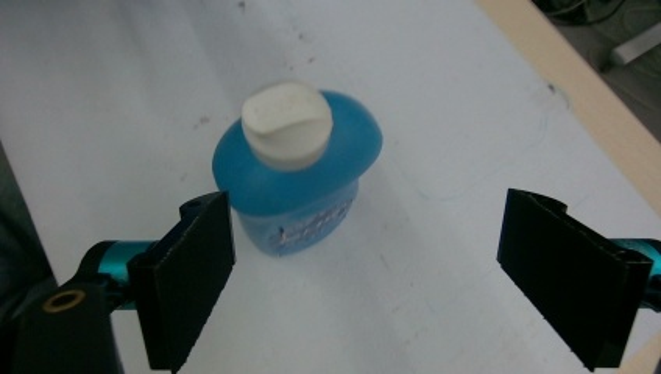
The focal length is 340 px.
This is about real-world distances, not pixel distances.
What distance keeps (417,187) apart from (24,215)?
47.4 centimetres

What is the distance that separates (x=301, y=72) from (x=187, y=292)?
311 millimetres

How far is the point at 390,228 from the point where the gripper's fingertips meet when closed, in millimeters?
209

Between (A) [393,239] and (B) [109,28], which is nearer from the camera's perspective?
(A) [393,239]

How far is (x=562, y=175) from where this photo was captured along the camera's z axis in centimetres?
34.7

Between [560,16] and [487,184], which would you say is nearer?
[487,184]

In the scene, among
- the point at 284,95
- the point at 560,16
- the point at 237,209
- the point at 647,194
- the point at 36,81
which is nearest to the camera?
the point at 284,95

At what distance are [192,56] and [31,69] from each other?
0.149 m

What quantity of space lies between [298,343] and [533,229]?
238 millimetres

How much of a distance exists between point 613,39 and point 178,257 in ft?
5.558

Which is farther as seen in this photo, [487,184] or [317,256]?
[487,184]

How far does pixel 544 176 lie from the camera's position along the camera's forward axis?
344mm

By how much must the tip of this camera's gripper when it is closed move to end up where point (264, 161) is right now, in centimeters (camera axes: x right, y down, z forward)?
(-3.3, -1.6, 1.2)

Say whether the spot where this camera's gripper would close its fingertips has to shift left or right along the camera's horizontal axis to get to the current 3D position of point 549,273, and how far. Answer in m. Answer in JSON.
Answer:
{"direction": "right", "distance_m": 0.044}

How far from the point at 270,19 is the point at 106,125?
197 mm

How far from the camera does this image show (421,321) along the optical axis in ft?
0.958

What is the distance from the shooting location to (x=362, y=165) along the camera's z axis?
0.493 ft

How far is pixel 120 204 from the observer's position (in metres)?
0.296

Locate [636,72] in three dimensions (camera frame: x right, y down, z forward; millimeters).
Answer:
(1093, -407, 1201)

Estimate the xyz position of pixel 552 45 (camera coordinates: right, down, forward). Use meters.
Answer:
(0.273, -0.172, 0.412)

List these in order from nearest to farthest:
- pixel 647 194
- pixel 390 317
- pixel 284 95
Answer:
pixel 284 95 < pixel 390 317 < pixel 647 194

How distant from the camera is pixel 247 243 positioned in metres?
0.297

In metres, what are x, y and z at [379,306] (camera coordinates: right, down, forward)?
(0.043, 0.103, 0.292)

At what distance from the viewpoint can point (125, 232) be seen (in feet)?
0.952

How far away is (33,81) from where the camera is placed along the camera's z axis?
32.1 cm

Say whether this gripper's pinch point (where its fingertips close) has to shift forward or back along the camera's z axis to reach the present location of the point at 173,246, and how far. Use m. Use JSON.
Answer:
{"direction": "back", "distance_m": 0.043}

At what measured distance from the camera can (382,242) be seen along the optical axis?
309mm
